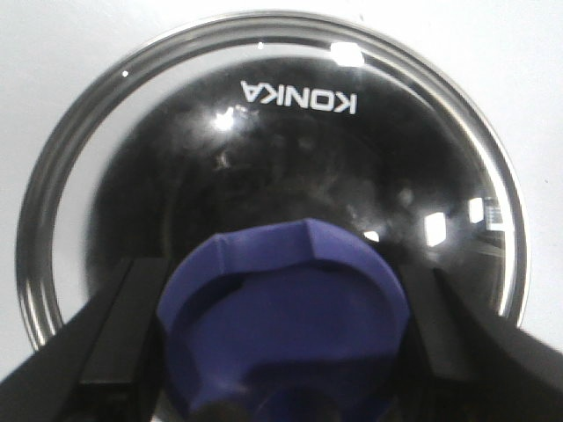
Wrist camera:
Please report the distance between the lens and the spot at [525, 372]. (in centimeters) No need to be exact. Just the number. 7
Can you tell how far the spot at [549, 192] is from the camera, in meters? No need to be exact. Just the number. 0.25
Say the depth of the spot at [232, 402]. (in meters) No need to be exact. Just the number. 0.08
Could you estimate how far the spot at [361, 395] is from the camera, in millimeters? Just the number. 93
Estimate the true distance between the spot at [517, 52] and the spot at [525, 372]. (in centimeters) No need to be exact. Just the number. 22
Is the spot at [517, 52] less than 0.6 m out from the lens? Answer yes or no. yes
